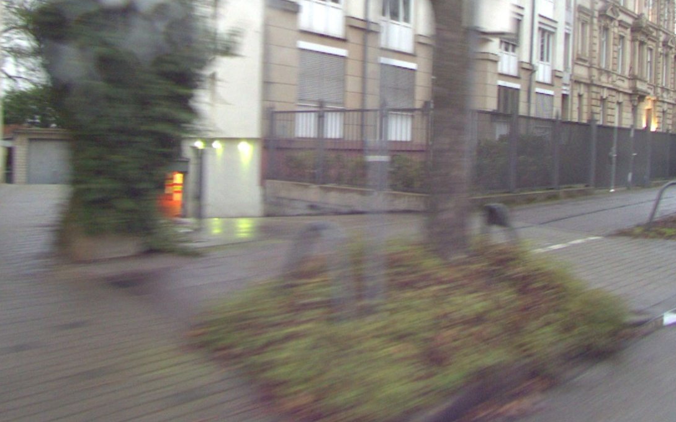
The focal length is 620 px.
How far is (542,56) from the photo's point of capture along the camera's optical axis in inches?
1235

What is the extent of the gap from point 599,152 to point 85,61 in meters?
15.7

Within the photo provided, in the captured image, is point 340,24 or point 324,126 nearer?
point 324,126

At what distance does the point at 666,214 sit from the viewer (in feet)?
43.1

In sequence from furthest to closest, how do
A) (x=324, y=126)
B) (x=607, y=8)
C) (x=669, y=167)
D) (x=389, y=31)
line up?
(x=607, y=8) → (x=669, y=167) → (x=324, y=126) → (x=389, y=31)

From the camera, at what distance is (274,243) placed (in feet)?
26.1

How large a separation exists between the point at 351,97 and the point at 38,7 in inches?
527

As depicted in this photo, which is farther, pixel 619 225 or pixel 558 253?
pixel 619 225

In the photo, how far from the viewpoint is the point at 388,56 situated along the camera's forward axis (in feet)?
13.5

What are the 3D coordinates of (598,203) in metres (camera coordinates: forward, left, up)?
(14.74, -5.95, 0.19)

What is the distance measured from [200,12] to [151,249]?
2.68 meters

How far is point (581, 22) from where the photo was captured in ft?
106

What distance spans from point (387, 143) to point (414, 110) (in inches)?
698

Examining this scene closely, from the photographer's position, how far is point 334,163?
1523 cm

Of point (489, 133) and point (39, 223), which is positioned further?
point (489, 133)

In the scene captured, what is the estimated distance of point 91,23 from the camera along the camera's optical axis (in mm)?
5715

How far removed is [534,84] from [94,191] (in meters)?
25.4

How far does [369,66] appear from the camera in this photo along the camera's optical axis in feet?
63.0

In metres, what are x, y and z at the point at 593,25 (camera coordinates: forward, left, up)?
(33.46, -13.66, 9.61)

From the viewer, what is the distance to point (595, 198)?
16.1m

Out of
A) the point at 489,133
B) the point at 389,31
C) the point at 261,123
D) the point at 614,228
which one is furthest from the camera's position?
the point at 261,123

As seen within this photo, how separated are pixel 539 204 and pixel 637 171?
8.64 metres

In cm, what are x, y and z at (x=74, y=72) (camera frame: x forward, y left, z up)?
(567, 253, 127)
